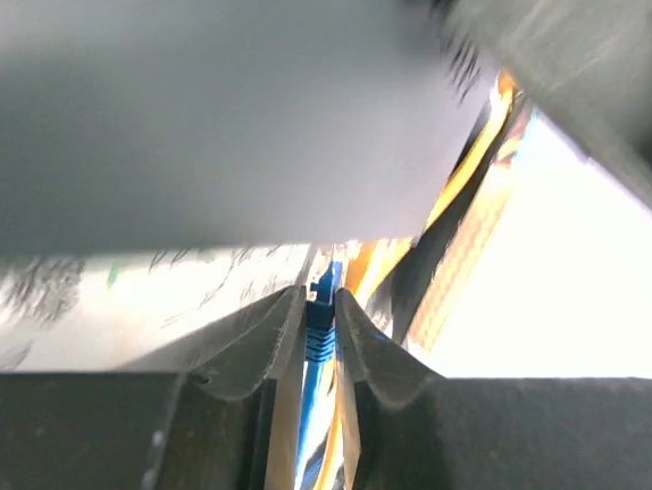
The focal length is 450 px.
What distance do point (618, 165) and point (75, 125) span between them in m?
0.093

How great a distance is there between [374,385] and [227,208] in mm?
47

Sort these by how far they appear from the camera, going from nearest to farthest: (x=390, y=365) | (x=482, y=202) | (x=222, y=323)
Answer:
(x=390, y=365) < (x=222, y=323) < (x=482, y=202)

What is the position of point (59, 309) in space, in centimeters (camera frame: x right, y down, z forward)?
(-4.1, 1.0, 6.7)

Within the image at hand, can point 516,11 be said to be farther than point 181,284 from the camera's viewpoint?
No

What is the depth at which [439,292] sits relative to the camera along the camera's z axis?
27.8cm

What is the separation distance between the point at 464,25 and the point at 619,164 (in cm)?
4.5

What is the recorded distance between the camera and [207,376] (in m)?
0.076

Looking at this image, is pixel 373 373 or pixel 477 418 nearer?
pixel 477 418

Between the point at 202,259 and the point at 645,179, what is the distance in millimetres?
93

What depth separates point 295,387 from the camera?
0.104m

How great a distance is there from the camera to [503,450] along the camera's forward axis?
0.030 meters

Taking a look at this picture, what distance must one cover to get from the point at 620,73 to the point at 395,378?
0.066 m

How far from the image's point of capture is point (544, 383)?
0.033 m

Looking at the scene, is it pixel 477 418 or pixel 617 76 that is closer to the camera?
pixel 477 418

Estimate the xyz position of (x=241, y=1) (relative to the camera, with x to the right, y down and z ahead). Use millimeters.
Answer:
(-13, -38, 68)

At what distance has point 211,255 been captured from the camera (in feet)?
0.318

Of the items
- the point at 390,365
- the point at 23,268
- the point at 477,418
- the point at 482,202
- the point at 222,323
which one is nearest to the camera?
the point at 477,418

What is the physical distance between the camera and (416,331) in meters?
0.296

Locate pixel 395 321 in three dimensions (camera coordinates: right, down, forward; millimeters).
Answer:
(44, 48, 282)

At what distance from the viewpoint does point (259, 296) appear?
0.421ft

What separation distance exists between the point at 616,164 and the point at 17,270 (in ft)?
0.335

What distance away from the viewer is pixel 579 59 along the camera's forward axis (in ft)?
0.241
